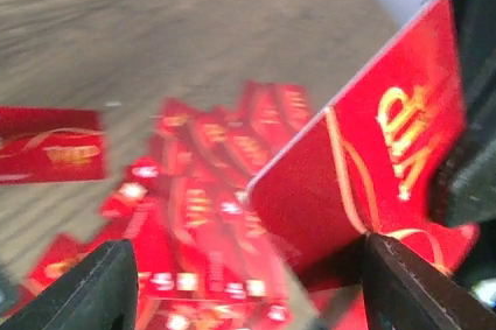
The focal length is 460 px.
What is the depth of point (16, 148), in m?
0.293
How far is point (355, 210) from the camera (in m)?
0.089
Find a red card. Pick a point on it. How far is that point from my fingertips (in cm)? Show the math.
Where the fingertips would meet: at (250, 264), depth ≈ 9.5 cm
Red card: at (21, 146), depth ≈ 29.5 cm
Forward = object depth - fingertip depth = 29.5 - 9.5 = 20.0 cm
Right of the fingertips ≈ -14.7 cm
Down from the fingertips ≈ -0.4 cm
Total distance = sqrt(forward^2 + right^2 + down^2) = sqrt(20.0^2 + (-14.7)^2 + (-0.4)^2) = 24.8 cm
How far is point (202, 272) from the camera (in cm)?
31.8
